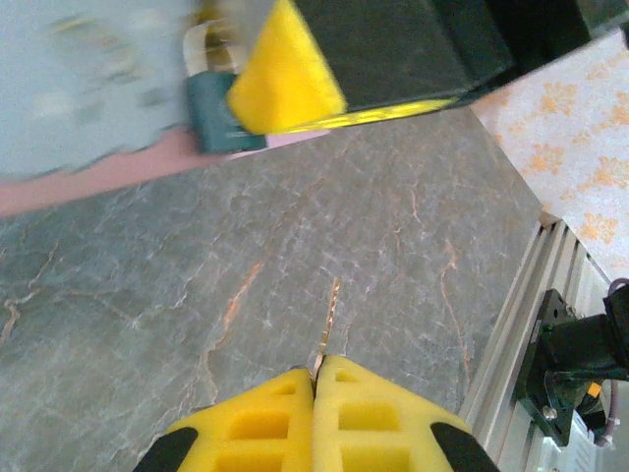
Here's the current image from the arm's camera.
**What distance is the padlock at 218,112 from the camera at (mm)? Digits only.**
123

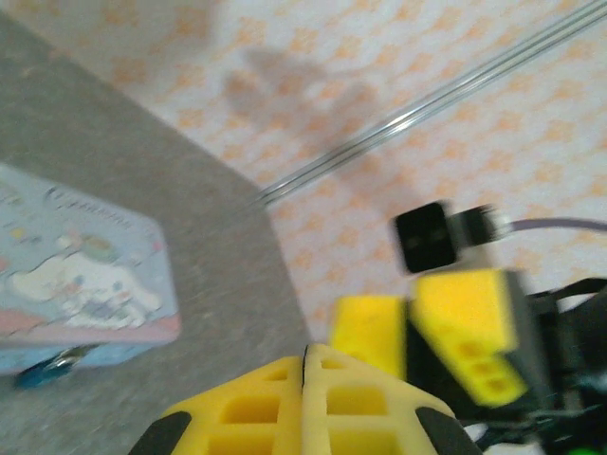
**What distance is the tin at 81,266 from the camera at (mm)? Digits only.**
282

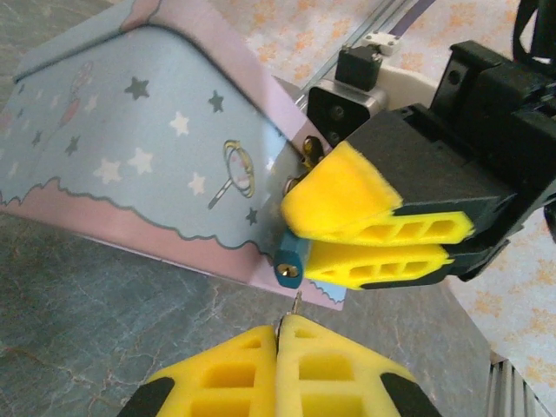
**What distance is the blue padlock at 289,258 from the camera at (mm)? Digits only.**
117

